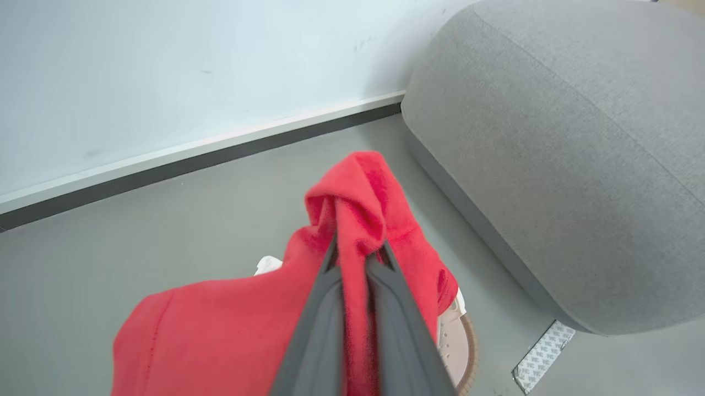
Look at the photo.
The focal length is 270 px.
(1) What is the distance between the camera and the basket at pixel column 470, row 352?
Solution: Around 0.313 m.
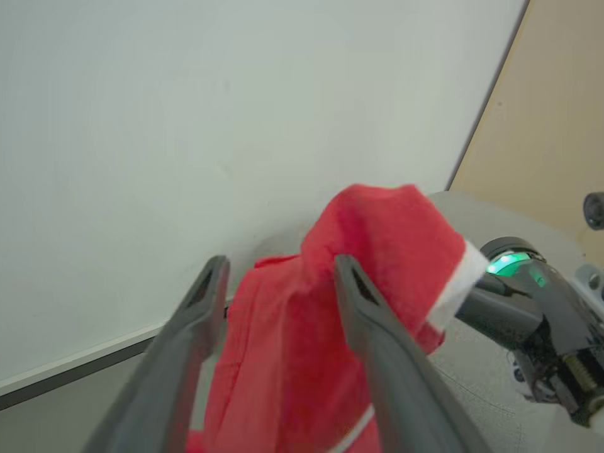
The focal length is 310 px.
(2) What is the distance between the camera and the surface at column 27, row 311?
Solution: Around 0.462 m.
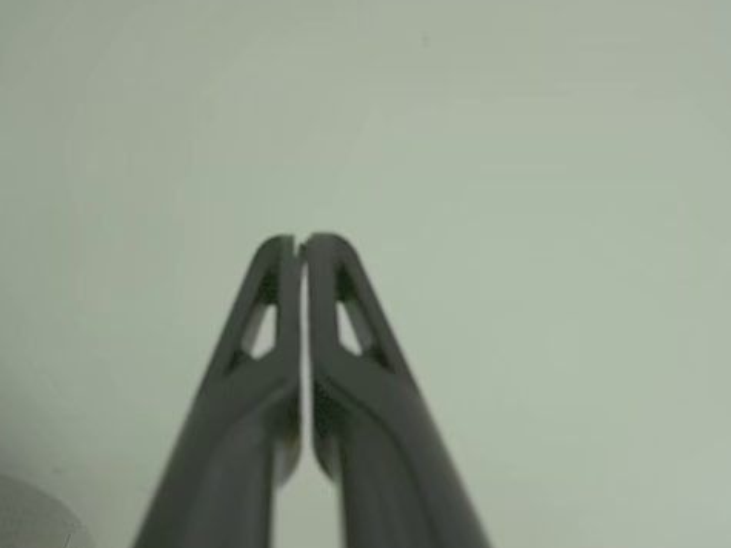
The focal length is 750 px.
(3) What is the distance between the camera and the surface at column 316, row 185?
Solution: Around 0.622 m.
